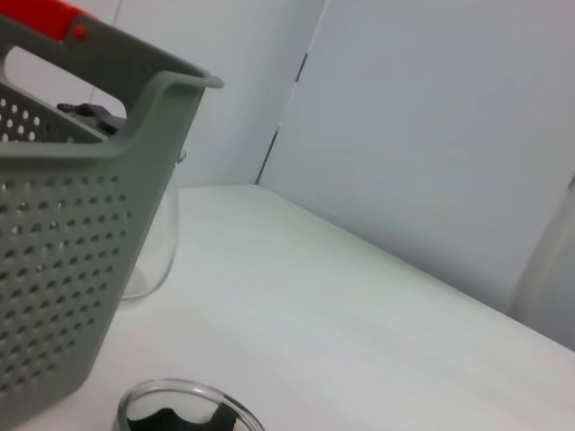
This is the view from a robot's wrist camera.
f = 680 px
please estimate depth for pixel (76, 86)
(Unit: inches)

It's roughly 25 in from the lens.

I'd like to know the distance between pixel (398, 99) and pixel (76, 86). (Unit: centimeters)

My estimate is 45 cm.

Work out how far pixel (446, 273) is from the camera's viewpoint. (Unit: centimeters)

Roughly 93 cm.

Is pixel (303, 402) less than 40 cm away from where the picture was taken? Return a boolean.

false

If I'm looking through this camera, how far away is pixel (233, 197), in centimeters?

Around 91 cm.

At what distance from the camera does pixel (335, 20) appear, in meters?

About 0.95 m.

